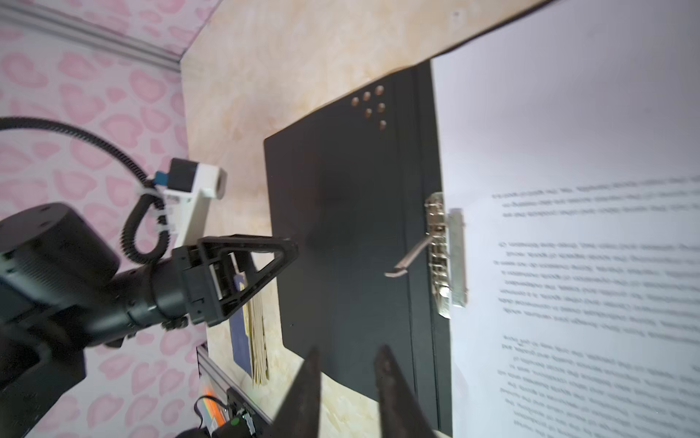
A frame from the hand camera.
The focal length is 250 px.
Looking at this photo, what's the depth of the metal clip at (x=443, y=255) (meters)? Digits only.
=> 0.21
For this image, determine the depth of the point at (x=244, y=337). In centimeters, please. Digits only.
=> 46
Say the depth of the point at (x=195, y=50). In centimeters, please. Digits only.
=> 53
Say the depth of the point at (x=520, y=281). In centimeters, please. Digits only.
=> 17
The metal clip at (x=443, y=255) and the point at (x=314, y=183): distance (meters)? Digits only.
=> 0.18
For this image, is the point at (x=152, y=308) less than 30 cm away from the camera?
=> yes
